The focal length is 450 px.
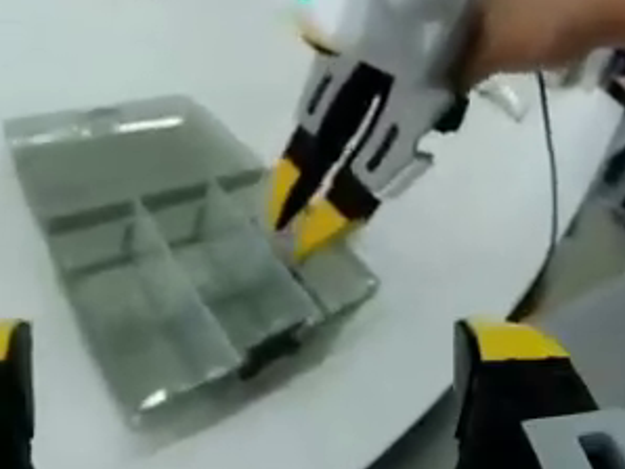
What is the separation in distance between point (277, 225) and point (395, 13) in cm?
15.8

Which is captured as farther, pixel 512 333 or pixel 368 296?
pixel 368 296

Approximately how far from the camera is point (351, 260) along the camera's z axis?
0.277m

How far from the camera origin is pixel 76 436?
18.6 cm

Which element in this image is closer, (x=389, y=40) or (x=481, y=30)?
(x=389, y=40)

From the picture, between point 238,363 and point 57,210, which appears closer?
point 238,363

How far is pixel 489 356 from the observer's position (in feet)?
0.319

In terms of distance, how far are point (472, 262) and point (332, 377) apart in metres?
0.194

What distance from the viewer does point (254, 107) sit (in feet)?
1.462

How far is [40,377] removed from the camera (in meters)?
0.197

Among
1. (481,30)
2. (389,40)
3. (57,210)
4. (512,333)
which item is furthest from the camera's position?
(57,210)

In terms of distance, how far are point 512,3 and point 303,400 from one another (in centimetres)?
23.8

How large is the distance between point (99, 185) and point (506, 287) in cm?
35.5

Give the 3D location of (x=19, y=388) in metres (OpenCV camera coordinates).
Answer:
(-0.059, 0.037, 0.077)

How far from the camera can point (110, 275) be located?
0.254 metres

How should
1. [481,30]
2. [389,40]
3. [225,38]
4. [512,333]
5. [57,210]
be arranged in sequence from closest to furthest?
[512,333] < [389,40] < [481,30] < [57,210] < [225,38]

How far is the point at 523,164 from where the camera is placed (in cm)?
59.8

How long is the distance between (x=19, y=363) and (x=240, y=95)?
0.411 meters

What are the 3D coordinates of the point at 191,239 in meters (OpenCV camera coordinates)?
(-0.082, 0.005, 0.300)

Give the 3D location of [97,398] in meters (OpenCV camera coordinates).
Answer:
(-0.106, 0.092, 0.205)

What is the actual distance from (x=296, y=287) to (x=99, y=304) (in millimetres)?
115

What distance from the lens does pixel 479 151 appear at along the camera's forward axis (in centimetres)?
56.5

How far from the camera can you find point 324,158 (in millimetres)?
254
